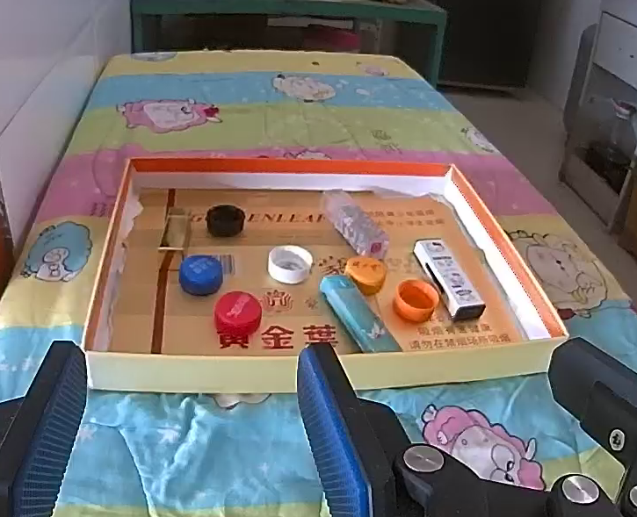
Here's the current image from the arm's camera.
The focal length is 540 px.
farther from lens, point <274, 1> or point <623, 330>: Point <274, 1>.
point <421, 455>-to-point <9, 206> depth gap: 30.8 cm.
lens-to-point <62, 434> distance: 9.4 cm.
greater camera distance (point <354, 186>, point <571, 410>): Point <354, 186>.
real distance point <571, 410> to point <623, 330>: 31.7 cm.
